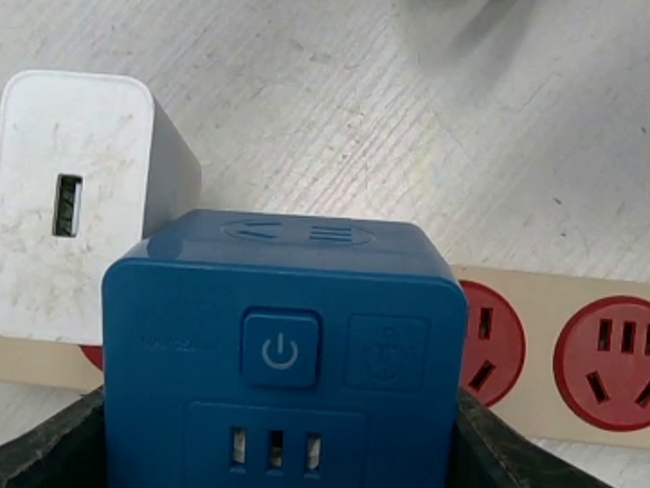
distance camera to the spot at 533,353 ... 19.3 cm
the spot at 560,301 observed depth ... 19.4 cm
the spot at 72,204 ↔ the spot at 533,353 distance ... 12.5 cm
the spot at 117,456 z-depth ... 11.6 cm
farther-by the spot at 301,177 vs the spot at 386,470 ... 11.4 cm
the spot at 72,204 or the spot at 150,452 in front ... The spot at 150,452
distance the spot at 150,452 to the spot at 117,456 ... 0.6 cm
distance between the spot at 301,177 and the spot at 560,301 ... 8.8 cm
